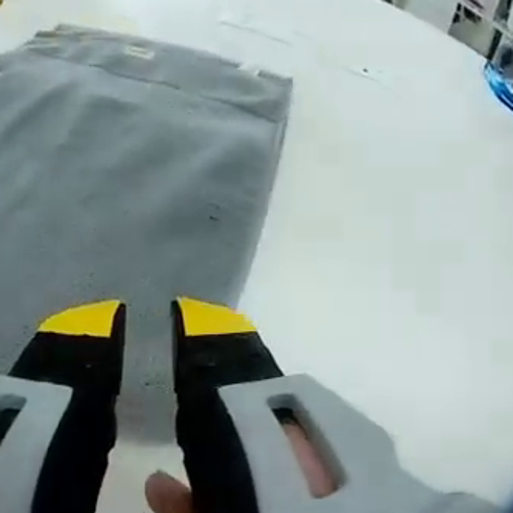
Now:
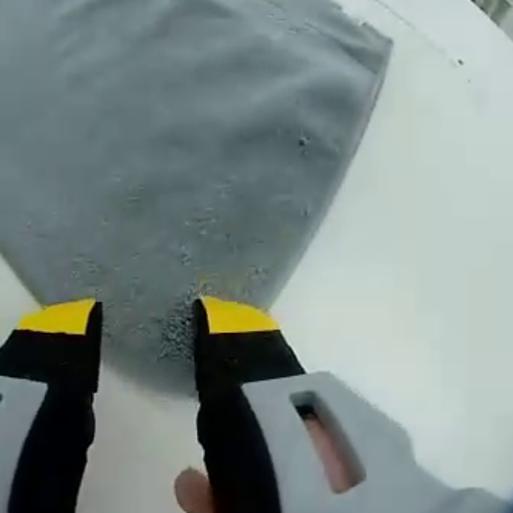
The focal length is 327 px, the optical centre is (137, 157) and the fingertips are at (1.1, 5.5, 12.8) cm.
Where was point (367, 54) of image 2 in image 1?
[266, 106]
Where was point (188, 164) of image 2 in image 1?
[119, 256]
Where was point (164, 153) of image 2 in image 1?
[95, 252]
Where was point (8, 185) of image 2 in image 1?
out of view
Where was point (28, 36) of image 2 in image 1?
out of view
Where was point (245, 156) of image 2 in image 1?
[166, 239]
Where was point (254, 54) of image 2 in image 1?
[161, 142]
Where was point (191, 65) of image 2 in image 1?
[107, 167]
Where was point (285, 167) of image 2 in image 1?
[203, 238]
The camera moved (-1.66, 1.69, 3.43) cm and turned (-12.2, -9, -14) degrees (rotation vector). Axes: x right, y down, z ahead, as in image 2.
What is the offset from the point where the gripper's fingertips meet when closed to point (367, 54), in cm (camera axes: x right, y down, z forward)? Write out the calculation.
Match in image 1: (266, 106)
Lens distortion: too large to triangulate
Depth: about 23.1 cm
Right of the camera: about 20.8 cm
Down from the camera: about -9.3 cm
Offset = (right, down, depth) - fingertips = (20.8, -9.3, 23.1) - (1.1, 5.5, 12.8) = (19.7, -14.8, 10.3) cm
Between the fingers? no
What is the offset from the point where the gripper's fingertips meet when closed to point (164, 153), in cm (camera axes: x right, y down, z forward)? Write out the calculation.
Match in image 1: (95, 252)
Lens distortion: too large to triangulate
Depth: about 17.3 cm
Right of the camera = (x - centre x) * depth / focal length = (164 - 137) * 17.3 / 327 = 1.4 cm
Down from the camera = (y - centre y) * depth / focal length = (153 - 157) * 17.3 / 327 = -0.2 cm
Offset = (right, down, depth) - fingertips = (1.4, -0.2, 17.3) - (1.1, 5.5, 12.8) = (0.3, -5.7, 4.5) cm
Between the fingers? no
